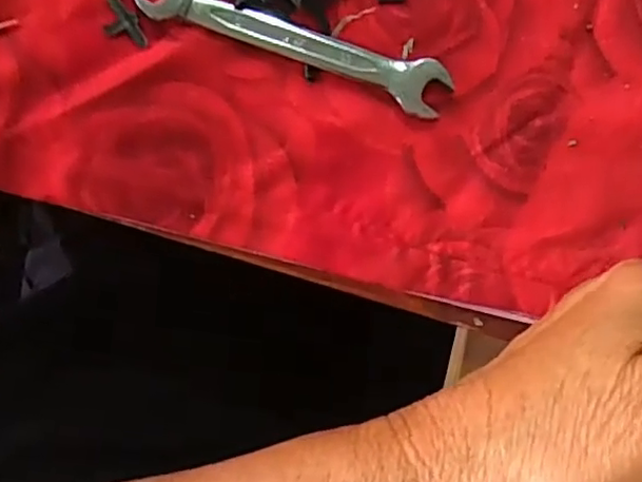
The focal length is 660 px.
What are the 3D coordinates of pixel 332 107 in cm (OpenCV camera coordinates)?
(0.5, -5.1, 26.0)

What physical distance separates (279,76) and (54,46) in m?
0.080

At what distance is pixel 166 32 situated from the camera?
0.256m

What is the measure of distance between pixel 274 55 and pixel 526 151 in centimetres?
10.5

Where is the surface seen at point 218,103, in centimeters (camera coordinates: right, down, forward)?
(-3.8, -5.1, 25.6)

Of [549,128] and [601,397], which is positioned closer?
[601,397]

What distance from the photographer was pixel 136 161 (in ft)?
0.824

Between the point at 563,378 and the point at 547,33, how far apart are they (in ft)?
0.530

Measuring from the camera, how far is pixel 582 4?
271 mm

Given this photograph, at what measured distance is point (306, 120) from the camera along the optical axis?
0.258 metres

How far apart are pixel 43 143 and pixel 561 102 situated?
19.8cm

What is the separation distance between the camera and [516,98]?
0.267 meters

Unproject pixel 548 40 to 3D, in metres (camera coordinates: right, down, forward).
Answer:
(0.092, -0.080, 0.268)

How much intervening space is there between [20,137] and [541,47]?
200 millimetres

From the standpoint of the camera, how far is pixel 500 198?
26.3 centimetres

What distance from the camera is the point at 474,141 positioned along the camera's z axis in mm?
264

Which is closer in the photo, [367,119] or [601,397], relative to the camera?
[601,397]

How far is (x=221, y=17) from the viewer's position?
10.11 inches

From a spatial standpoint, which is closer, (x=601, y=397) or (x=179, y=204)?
(x=601, y=397)

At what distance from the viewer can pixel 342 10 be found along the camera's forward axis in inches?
10.30

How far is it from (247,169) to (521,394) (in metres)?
0.138
